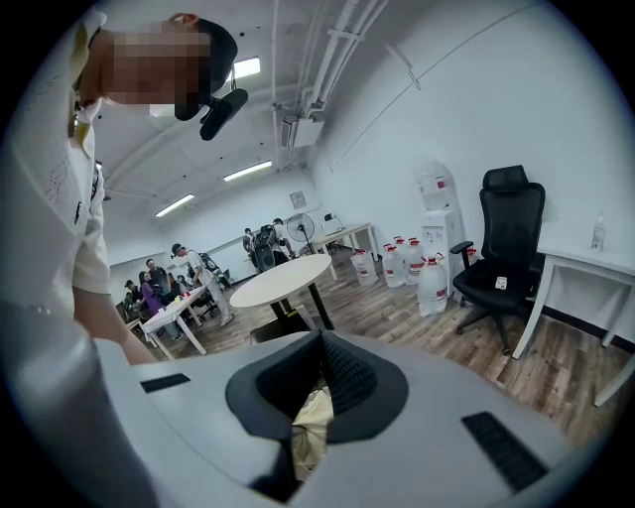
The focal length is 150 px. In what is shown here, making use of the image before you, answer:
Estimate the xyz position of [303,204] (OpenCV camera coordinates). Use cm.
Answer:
(-64.8, -202.8, 568.8)

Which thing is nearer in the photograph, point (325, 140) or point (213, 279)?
point (213, 279)

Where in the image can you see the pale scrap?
[312, 422]

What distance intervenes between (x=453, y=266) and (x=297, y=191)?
5.54m

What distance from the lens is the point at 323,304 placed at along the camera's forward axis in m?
2.19

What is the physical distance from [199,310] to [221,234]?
2.76m

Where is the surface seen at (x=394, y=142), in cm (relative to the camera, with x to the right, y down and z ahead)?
(101.4, -154.3, 159.9)

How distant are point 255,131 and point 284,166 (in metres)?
2.05

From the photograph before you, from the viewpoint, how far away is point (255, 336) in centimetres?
104.3

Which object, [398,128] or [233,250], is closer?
[398,128]

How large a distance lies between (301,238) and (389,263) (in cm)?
330.2

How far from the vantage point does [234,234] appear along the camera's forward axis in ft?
16.63

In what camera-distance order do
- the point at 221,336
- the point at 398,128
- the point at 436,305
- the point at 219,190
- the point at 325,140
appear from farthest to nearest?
the point at 219,190 > the point at 325,140 > the point at 221,336 > the point at 398,128 > the point at 436,305

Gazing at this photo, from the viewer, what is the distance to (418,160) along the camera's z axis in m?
1.20

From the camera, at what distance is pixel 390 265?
74.38 inches

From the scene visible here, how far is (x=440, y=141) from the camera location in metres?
1.05

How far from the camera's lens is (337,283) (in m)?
2.72

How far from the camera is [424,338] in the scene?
3.332 feet
